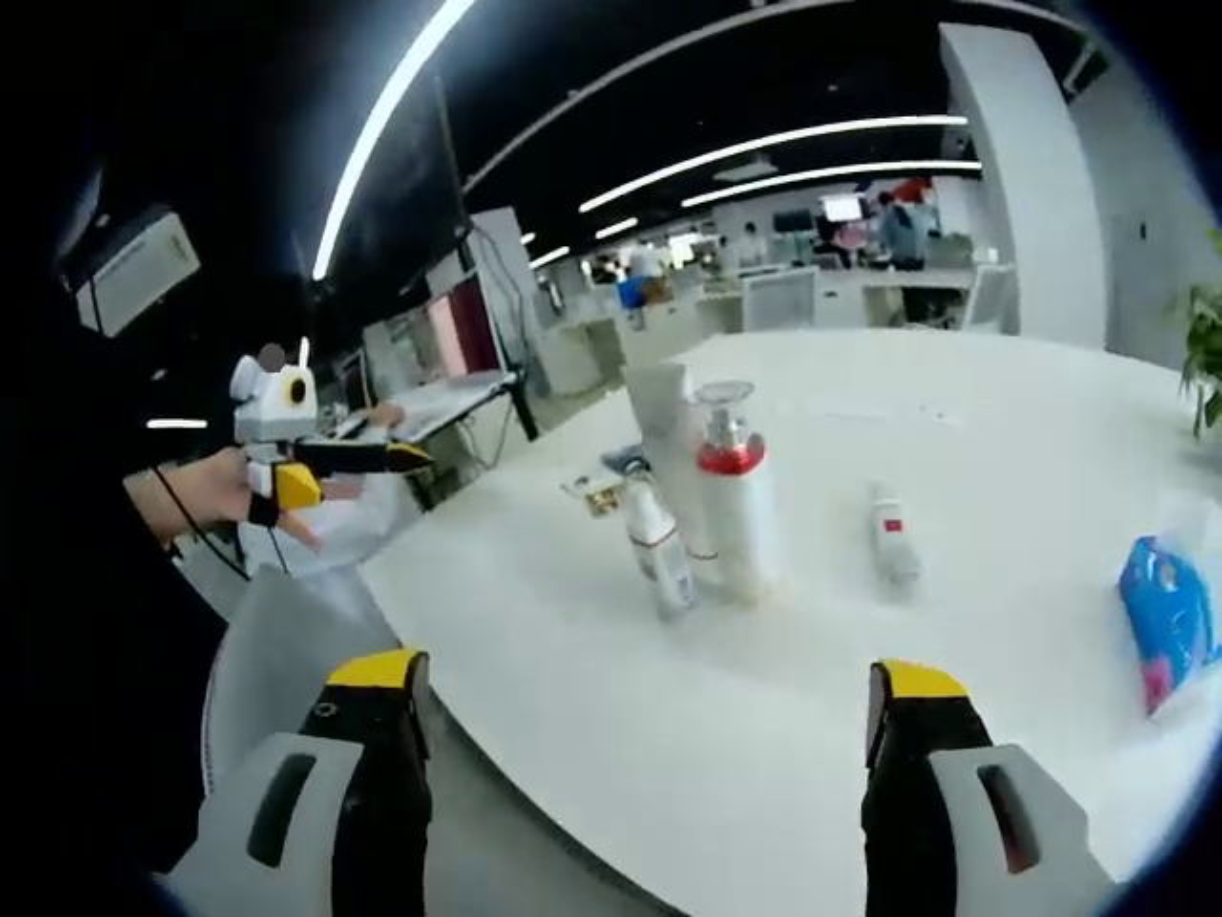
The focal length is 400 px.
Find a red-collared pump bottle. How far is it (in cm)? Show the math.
Location: (732, 459)
Opposite edges: (703, 498), (771, 488)
Span in pixels = sqrt((771 - 703)^2 + (498 - 488)^2) = 69 px
Physical span ≈ 4.6 cm
Depth = focal length * physical span / span in pixels = 400 * 4.6 / 69 = 26.7 cm
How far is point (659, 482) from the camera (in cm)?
30.6
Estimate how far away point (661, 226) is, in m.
4.858
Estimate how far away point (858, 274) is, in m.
2.365
